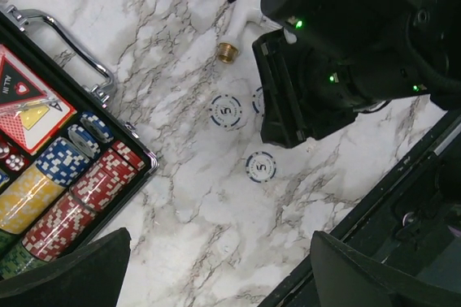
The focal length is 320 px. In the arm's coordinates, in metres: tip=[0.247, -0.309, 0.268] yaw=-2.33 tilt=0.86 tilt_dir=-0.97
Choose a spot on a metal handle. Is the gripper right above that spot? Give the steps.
Metal handle: at (22, 18)
Going straight down, the gripper lands at: (180, 207)
Gap right in the image ≈ -0.156 m
Gap up in the image ≈ 0.194 m
Image right, in the arm's axes = (cos(yaw), sin(yaw)) = (cos(-2.33), sin(-2.33)) = (-0.688, -0.725)
Image up, in the arm's axes = (-sin(yaw), cos(yaw)) = (0.725, -0.688)
Move = gap right × image right + gap up × image up = -0.156 × (-0.688, -0.725) + 0.194 × (0.725, -0.688) = (0.248, -0.020) m
Goal = tip + move = (0.247, -0.309) + (0.248, -0.020) = (0.495, -0.329) m
Length of the move = √(0.248² + (-0.020)²) = 0.249 m
Lined up (within 0.02 m)? 0.249 ≥ 0.02, so no
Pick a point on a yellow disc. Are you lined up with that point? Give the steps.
Yellow disc: at (32, 192)
Going straight down, the gripper lands at: (180, 207)
Gap right in the image ≈ -0.148 m
Gap up in the image ≈ 0.019 m
Image right, in the arm's axes = (cos(yaw), sin(yaw)) = (cos(-2.33), sin(-2.33)) = (-0.688, -0.725)
Image up, in the arm's axes = (-sin(yaw), cos(yaw)) = (0.725, -0.688)
Move = gap right × image right + gap up × image up = -0.148 × (-0.688, -0.725) + 0.019 × (0.725, -0.688) = (0.116, 0.094) m
Goal = tip + move = (0.247, -0.309) + (0.116, 0.094) = (0.363, -0.215) m
Length of the move = √(0.116² + 0.094²) = 0.149 m
Lined up (within 0.02 m)? 0.149 ≥ 0.02, so no
